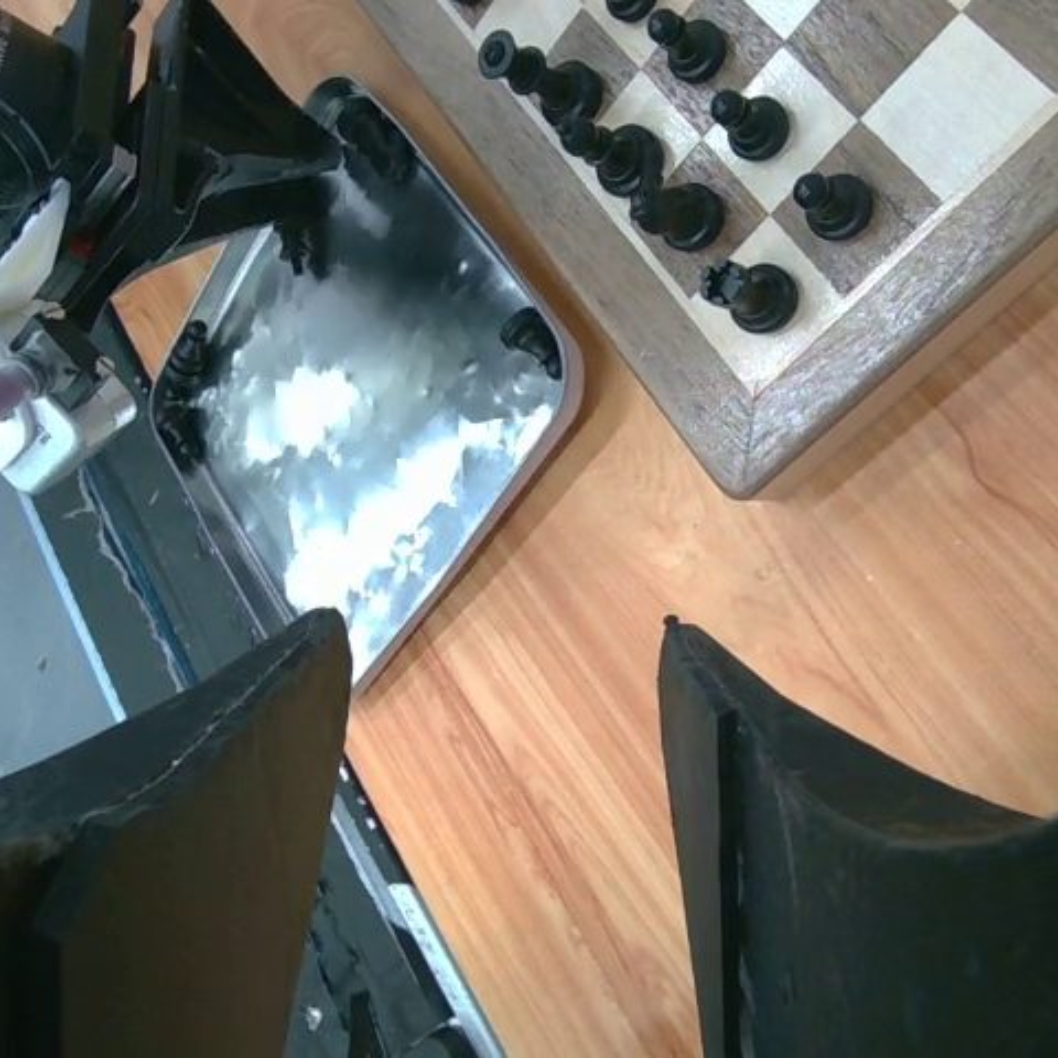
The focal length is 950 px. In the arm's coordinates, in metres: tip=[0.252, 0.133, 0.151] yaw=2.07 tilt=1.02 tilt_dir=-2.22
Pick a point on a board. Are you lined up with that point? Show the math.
Board: at (959, 122)
Spot straight below the gripper: (804, 590)
Gap right in the picture ≈ 0.048 m
Gap up in the picture ≈ 0.109 m
Picture right, in the arm's axes = (cos(yaw), sin(yaw)) = (cos(2.07), sin(2.07)) = (-0.479, 0.878)
Picture up, in the arm's axes = (-sin(yaw), cos(yaw)) = (-0.878, -0.479)
Move = gap right * picture right + gap up * picture up = 0.048 * (-0.479, 0.878) + 0.109 * (-0.878, -0.479) = (-0.119, -0.010) m
Goal = tip + move = (0.252, 0.133) + (-0.119, -0.010) = (0.133, 0.123) m
Distance to move = sqrt((-0.119)^2 + (-0.010)^2) = 0.119 m
Lined up (within 0.02 m)? 0.119 >= 0.02, so no
